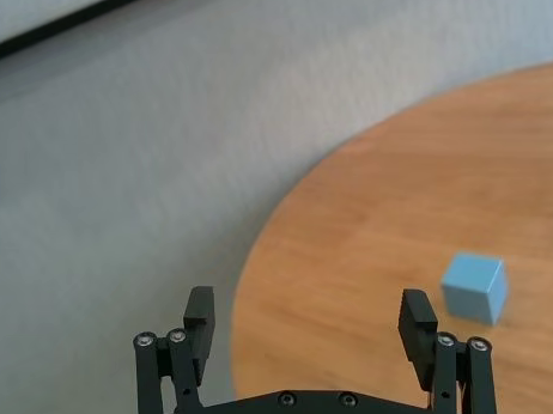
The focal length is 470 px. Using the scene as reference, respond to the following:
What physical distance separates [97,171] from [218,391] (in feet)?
1.157

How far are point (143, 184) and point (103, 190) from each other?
41mm

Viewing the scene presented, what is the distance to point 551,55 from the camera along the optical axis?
0.648 metres

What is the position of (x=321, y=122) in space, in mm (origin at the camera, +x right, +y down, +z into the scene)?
(54, -101, 557)

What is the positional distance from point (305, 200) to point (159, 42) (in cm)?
21.8

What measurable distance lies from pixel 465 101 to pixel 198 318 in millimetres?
492

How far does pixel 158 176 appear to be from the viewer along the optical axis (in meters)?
0.510

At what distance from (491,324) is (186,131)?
346 mm

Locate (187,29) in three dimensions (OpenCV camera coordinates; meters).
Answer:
(-0.089, -0.178, 0.460)

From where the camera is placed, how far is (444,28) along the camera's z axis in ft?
1.867

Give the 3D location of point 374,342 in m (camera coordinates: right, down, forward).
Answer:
(0.066, 0.091, 0.320)

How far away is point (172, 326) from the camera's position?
587 millimetres

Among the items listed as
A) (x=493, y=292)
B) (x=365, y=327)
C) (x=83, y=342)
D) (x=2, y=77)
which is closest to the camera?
(x=493, y=292)

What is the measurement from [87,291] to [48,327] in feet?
0.191

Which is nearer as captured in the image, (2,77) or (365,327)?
(365,327)

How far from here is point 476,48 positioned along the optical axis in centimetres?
59.8

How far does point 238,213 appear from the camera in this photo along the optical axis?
563mm

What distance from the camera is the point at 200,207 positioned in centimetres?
54.2

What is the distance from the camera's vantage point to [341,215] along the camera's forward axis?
1.485ft

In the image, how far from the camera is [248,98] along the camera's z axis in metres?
0.513

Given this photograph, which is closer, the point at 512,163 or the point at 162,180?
the point at 512,163

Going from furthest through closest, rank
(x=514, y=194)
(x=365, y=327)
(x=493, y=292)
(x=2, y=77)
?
(x=2, y=77) → (x=514, y=194) → (x=365, y=327) → (x=493, y=292)

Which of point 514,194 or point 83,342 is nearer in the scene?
point 514,194
